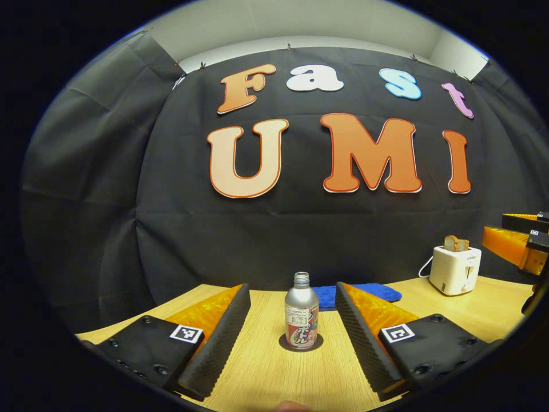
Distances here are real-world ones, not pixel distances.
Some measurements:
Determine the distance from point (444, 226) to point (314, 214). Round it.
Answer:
About 0.52 m.
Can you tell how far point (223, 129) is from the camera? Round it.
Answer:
About 0.61 m.
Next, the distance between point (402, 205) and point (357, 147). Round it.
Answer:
About 0.27 m.
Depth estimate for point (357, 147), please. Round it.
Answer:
About 0.53 m.
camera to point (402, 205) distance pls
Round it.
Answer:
About 0.51 m.
